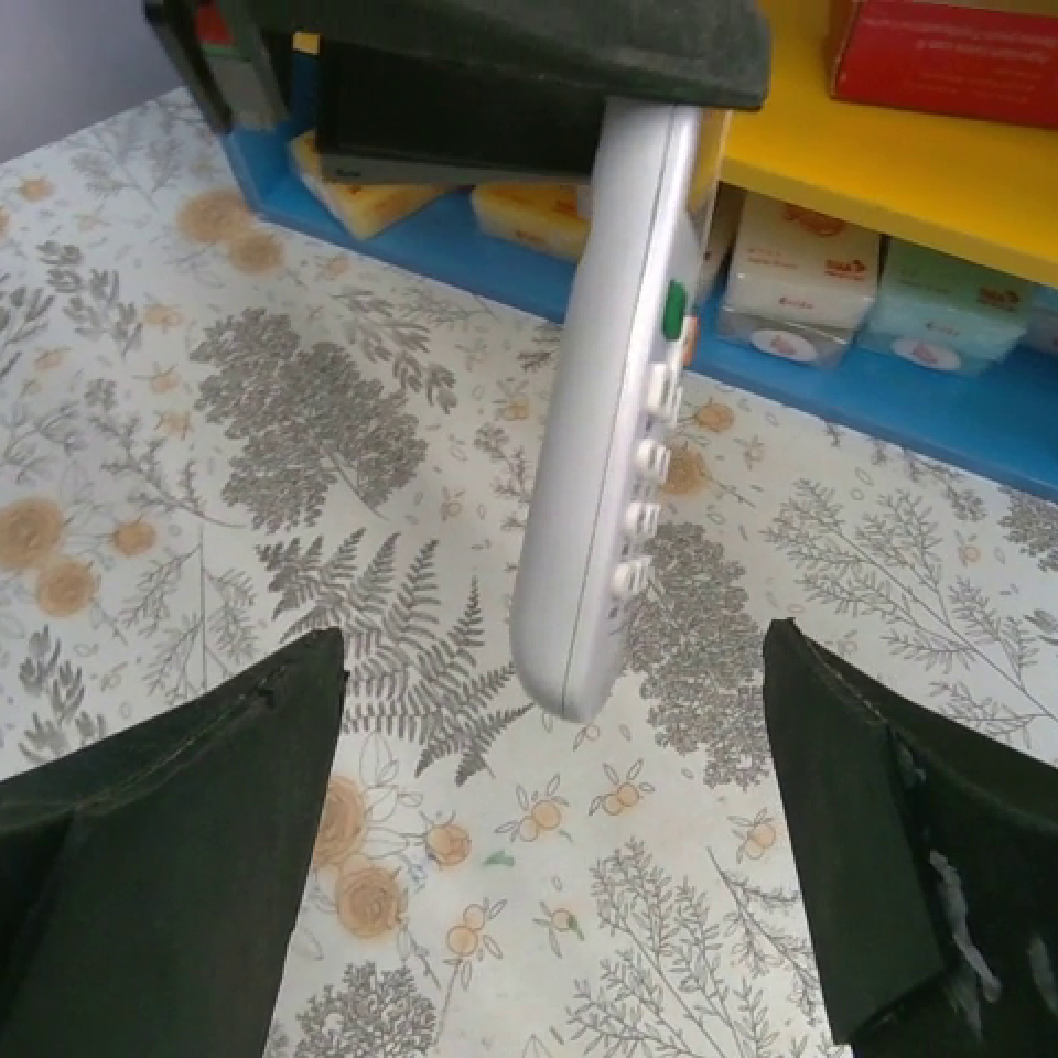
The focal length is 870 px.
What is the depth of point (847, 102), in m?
0.357
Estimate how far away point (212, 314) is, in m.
0.489
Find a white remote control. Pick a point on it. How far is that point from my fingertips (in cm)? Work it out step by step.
Where the fingertips would meet: pixel (552, 650), depth ≈ 14.9 cm
White remote control: pixel (631, 318), depth ≈ 14.3 cm
Forward = object depth − fingertip depth = 14.3 − 14.9 = -0.6 cm
Right of the fingertips ≈ 1.3 cm
Down from the fingertips ≈ -5.6 cm
Distance = √(forward² + right² + down²) = √((-0.6)² + 1.3² + (-5.6)²) = 5.8 cm
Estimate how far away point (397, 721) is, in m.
0.394
